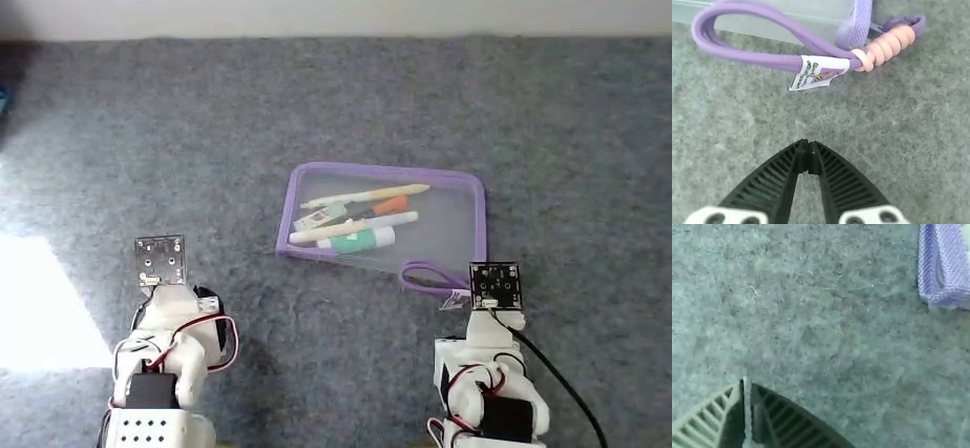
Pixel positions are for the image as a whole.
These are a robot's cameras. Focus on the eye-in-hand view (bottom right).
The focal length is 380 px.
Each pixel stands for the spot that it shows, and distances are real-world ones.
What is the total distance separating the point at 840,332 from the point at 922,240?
6.6 cm

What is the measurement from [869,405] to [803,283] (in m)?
0.063

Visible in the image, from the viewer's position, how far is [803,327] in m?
0.171

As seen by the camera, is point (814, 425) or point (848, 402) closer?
point (814, 425)

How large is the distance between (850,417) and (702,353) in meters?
0.068

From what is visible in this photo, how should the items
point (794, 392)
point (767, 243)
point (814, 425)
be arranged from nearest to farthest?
point (814, 425)
point (794, 392)
point (767, 243)

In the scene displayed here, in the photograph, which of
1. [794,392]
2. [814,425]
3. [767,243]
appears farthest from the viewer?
[767,243]

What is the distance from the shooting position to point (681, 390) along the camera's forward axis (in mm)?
153

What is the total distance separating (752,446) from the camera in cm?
15.0

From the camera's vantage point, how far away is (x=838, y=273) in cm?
18.3

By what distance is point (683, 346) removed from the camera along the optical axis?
0.159 m

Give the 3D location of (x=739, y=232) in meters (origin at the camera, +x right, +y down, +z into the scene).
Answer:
(-0.040, -0.051, 0.183)

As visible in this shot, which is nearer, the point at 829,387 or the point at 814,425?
the point at 814,425

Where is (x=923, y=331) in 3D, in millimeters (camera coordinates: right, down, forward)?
(46, -2, 180)

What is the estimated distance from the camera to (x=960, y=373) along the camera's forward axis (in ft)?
0.578

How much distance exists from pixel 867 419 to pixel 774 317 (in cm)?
6.0

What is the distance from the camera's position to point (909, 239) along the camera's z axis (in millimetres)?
197

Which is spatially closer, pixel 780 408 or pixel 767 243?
pixel 780 408

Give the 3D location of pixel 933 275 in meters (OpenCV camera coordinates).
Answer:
(0.051, -0.028, 0.182)

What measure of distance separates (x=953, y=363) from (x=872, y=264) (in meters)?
0.058

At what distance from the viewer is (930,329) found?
181 mm

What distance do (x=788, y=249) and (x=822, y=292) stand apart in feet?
0.090

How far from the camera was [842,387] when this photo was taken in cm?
16.5
